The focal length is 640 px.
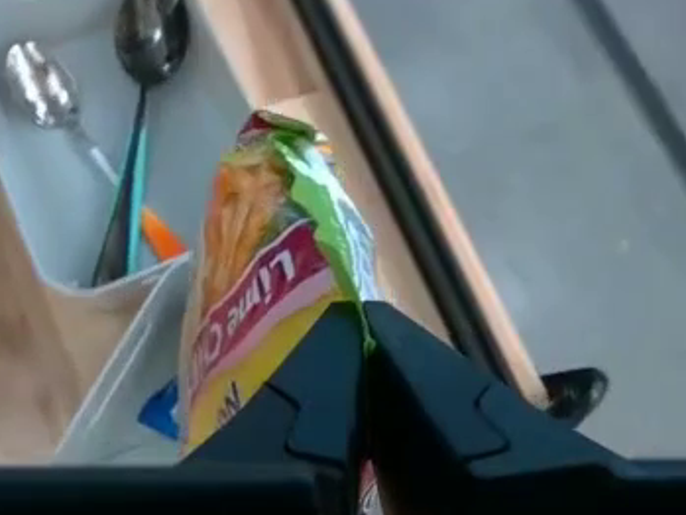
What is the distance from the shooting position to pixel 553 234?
4.640 feet

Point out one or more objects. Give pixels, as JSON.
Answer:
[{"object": "snack packet", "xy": [270, 280]}]

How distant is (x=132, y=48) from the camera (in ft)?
1.23

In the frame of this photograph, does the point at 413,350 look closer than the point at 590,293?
Yes

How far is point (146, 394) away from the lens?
12.72 inches

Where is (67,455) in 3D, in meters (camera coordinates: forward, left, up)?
(0.279, 0.121, -0.087)

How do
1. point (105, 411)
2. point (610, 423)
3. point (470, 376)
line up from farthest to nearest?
point (610, 423), point (105, 411), point (470, 376)

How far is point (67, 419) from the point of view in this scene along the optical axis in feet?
1.13

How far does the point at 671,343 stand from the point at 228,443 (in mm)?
1527

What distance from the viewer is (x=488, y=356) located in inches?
15.50

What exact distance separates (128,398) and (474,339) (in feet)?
0.67

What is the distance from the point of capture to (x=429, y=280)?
0.41 meters

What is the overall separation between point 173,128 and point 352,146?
0.12 metres

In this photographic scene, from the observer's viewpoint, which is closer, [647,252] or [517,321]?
[517,321]

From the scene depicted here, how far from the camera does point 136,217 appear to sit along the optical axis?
1.200 feet

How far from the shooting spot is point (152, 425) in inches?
12.97

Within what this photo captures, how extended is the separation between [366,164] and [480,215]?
3.278 feet

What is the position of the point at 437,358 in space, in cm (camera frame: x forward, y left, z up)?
(8.3, -1.2, -1.3)
